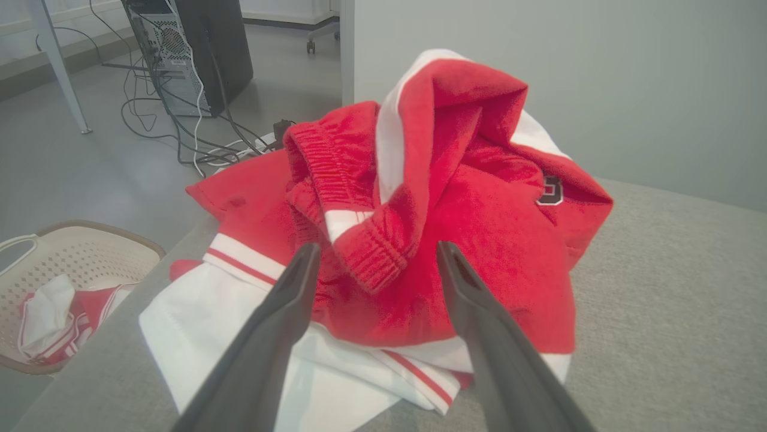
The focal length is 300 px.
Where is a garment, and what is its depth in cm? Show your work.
Location: (455, 198)
Opposite edges: (294, 126), (452, 402)
Apparent size = sqrt((452 - 294)^2 + (402 - 126)^2) = 318 px
Actual size ≈ 16.1 cm
Depth = focal length * actual size / apparent size = 300 * 16.1 / 318 = 15.2 cm
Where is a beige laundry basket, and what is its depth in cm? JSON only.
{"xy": [84, 239], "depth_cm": 52.4}
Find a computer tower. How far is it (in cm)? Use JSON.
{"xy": [182, 50], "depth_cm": 96.9}
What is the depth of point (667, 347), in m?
0.170
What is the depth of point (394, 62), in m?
0.554
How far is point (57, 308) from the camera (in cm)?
46.7
